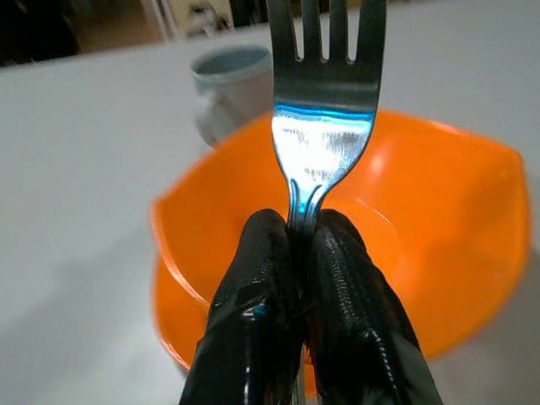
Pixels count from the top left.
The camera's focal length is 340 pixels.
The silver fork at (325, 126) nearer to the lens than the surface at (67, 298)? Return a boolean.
True
